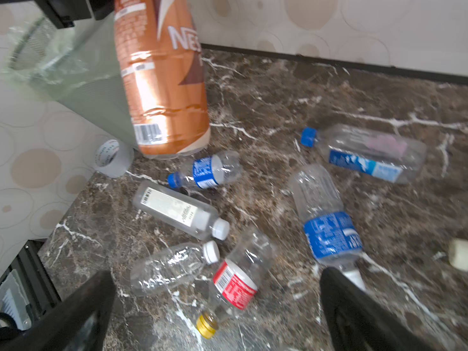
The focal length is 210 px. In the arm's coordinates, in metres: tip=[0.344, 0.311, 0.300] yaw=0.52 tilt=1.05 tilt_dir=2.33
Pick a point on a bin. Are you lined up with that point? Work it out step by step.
Bin: at (83, 78)
Going straight down, the gripper lands at: (286, 288)
Error right in the image ~ -0.225 m
Error up in the image ~ 0.259 m
Image right, in the arm's axes = (cos(yaw), sin(yaw)) = (cos(0.52), sin(0.52)) = (0.868, 0.497)
Image up, in the arm's axes = (-sin(yaw), cos(yaw)) = (-0.497, 0.868)
Move = error right * image right + error up * image up = -0.225 * (0.868, 0.497) + 0.259 * (-0.497, 0.868) = (-0.324, 0.113) m
Goal = tip + move = (0.344, 0.311) + (-0.324, 0.113) = (0.020, 0.424) m
Distance to move = sqrt((-0.324)**2 + 0.113**2) = 0.343 m
Lined up (within 0.02 m)? 0.343 >= 0.02, so no
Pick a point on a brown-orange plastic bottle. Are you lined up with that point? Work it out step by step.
Brown-orange plastic bottle: at (162, 68)
Going straight down, the gripper lands at: (286, 288)
Error right in the image ~ -0.022 m
Error up in the image ~ 0.110 m
Image right, in the arm's axes = (cos(yaw), sin(yaw)) = (cos(0.52), sin(0.52)) = (0.868, 0.497)
Image up, in the arm's axes = (-sin(yaw), cos(yaw)) = (-0.497, 0.868)
Move = error right * image right + error up * image up = -0.022 * (0.868, 0.497) + 0.110 * (-0.497, 0.868) = (-0.074, 0.085) m
Goal = tip + move = (0.344, 0.311) + (-0.074, 0.085) = (0.270, 0.396) m
Distance to move = sqrt((-0.074)**2 + 0.085**2) = 0.113 m
Lined up (within 0.02 m)? 0.113 >= 0.02, so no
